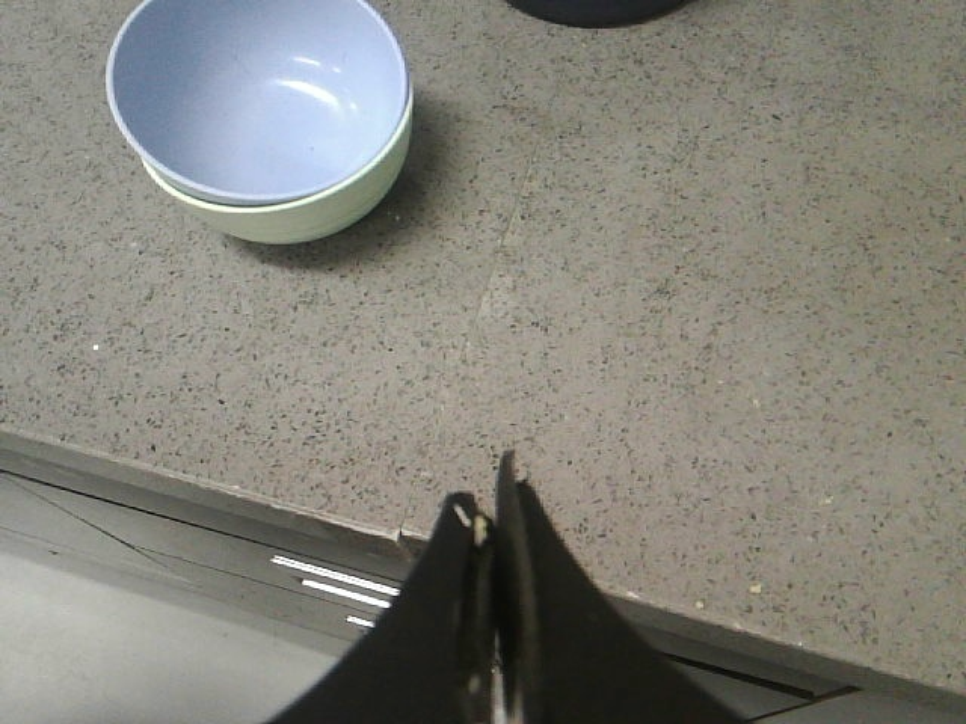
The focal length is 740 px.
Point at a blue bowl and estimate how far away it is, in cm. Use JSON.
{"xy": [252, 101], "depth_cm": 38.0}
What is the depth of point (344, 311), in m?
0.355
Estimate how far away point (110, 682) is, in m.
1.053
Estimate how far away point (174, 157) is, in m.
0.338
